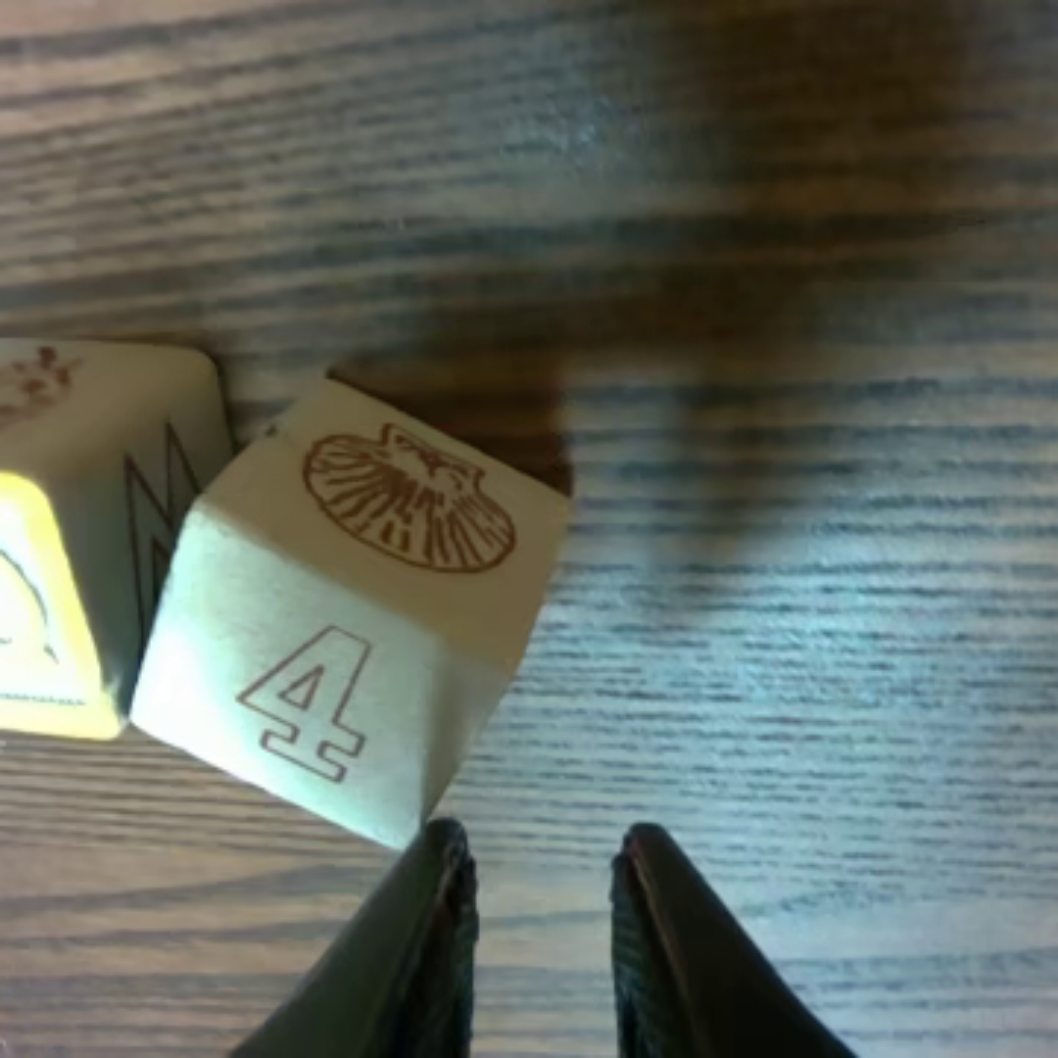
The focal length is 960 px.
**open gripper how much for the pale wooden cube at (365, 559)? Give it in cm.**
2.9 centimetres.

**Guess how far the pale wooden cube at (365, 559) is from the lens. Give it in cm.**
8.2 centimetres.

